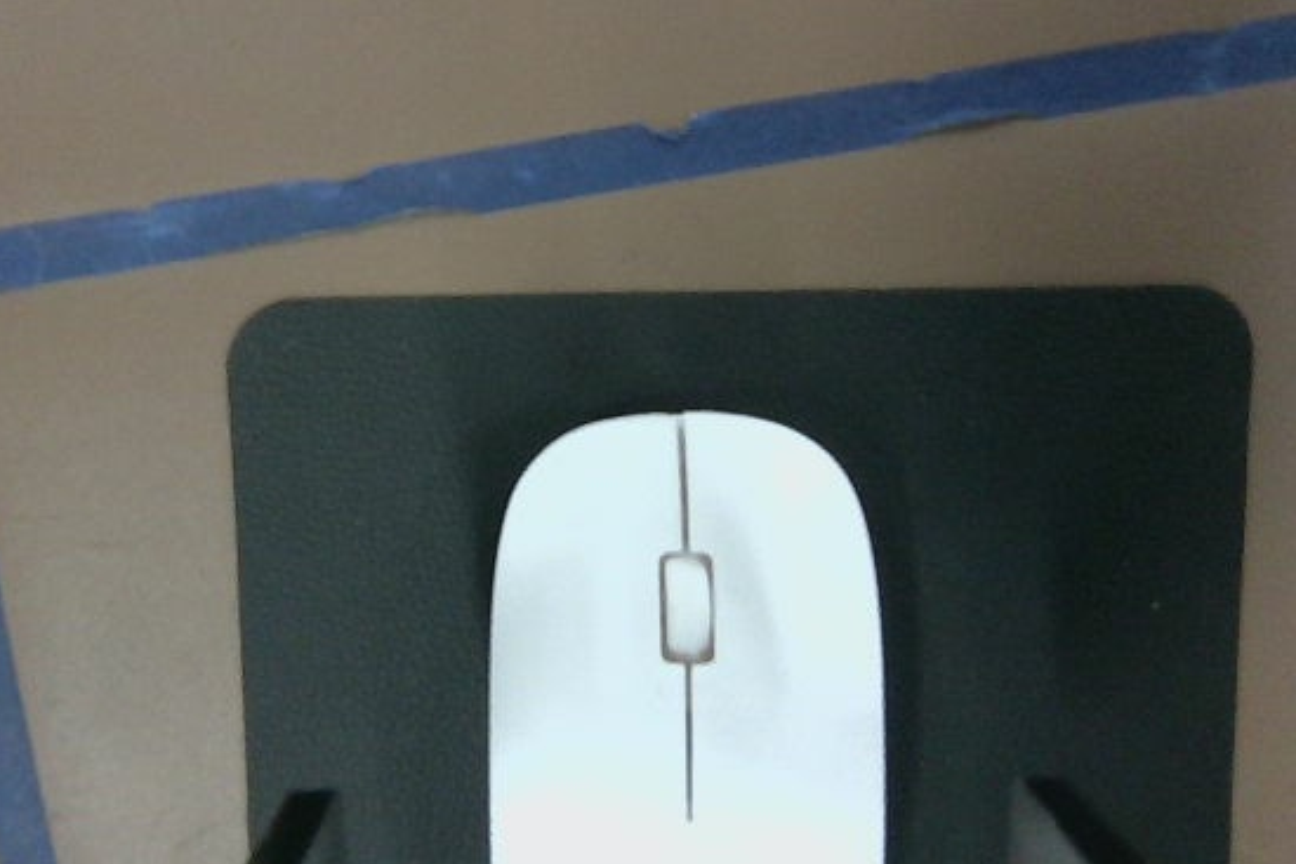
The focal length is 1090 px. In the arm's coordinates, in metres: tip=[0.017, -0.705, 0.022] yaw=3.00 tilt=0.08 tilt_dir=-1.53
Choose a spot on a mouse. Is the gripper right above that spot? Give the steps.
Mouse: at (684, 719)
Where the gripper would land: (667, 780)
Offset right in the picture ≈ 0.003 m
Offset up in the picture ≈ 0.009 m
Picture right, in the arm's axes = (cos(yaw), sin(yaw)) = (cos(3.00), sin(3.00)) = (-0.990, 0.141)
Picture up, in the arm's axes = (-sin(yaw), cos(yaw)) = (-0.141, -0.990)
Move = offset right · picture right + offset up · picture up = 0.003 · (-0.990, 0.141) + 0.009 · (-0.141, -0.990) = (-0.004, -0.008) m
Goal = tip + move = (0.017, -0.705) + (-0.004, -0.008) = (0.013, -0.713) m
Distance to move = √((-0.004)² + (-0.008)²) = 0.009 m
Lined up (within 0.02 m)? 0.009 < 0.02, so yes
